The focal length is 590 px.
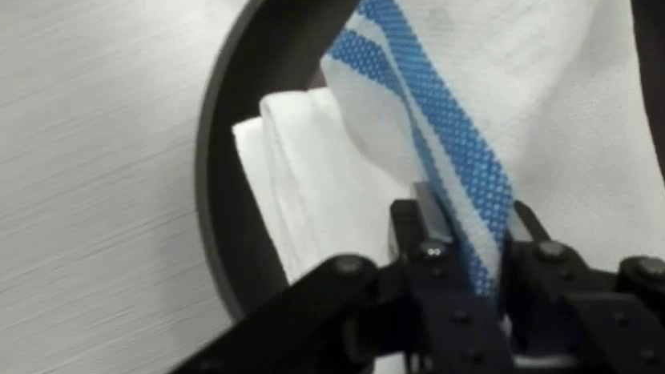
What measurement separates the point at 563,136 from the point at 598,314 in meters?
0.070

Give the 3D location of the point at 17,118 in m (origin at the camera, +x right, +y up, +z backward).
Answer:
(-0.199, 0.043, -0.375)

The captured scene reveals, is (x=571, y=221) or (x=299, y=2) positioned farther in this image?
(x=299, y=2)

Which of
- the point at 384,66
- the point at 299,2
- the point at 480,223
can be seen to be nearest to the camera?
the point at 480,223

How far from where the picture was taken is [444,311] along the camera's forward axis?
0.331 ft

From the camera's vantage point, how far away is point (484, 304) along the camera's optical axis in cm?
10.3

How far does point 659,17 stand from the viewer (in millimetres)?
331

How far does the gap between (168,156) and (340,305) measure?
28.6 centimetres

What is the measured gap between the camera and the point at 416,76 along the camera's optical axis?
157mm

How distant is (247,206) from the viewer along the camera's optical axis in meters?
0.335

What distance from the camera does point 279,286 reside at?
13.24 inches

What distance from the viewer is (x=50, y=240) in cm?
37.3

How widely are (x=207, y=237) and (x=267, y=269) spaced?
4.9 cm

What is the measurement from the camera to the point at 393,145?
6.69 inches

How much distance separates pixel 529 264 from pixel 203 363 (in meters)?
0.070

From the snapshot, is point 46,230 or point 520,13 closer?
point 520,13

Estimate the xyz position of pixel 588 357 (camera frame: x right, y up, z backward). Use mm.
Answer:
(41, -28, -96)

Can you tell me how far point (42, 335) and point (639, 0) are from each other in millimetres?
412

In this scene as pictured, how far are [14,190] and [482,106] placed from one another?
0.329 m

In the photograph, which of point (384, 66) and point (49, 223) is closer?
point (384, 66)

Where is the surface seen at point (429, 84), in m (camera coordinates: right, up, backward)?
(0.026, 0.027, -0.154)

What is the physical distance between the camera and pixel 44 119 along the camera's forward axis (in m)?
0.375

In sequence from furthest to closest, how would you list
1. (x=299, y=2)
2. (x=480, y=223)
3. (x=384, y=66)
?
(x=299, y=2) > (x=384, y=66) > (x=480, y=223)
